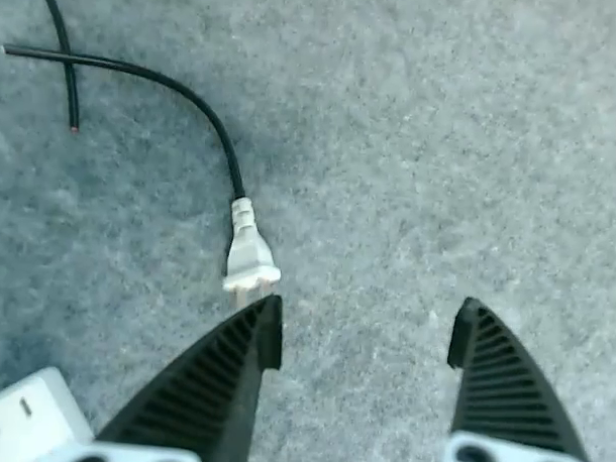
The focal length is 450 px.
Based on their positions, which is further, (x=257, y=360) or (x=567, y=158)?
(x=567, y=158)

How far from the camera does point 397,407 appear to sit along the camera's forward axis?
8.25 inches

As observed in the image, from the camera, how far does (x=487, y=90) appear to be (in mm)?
236

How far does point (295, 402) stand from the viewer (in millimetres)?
202

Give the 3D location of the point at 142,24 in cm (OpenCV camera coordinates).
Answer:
(-7.5, -9.5, 21.1)

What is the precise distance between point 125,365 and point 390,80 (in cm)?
18.0

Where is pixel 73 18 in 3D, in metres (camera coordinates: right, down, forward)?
(-0.105, -0.095, 0.206)

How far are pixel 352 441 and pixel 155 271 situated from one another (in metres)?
0.115

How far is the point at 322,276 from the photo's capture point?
0.694 ft

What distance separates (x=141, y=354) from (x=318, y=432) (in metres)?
0.083

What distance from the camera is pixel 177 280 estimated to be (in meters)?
0.200

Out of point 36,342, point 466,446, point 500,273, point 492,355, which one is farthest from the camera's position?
point 500,273

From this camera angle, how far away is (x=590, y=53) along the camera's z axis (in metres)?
0.250

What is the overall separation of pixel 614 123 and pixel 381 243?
15.2cm

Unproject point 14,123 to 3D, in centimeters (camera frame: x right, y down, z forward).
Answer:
(-12.4, -4.6, 19.7)

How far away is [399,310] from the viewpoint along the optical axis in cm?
21.6

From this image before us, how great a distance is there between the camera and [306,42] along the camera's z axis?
223 mm

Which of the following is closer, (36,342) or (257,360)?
(257,360)

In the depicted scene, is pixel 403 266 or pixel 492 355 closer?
pixel 492 355

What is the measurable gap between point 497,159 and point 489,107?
0.028 m

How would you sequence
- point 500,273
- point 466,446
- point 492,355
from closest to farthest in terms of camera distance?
1. point 466,446
2. point 492,355
3. point 500,273

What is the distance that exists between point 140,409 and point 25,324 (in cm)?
13.2

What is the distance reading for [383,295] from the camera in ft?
0.707
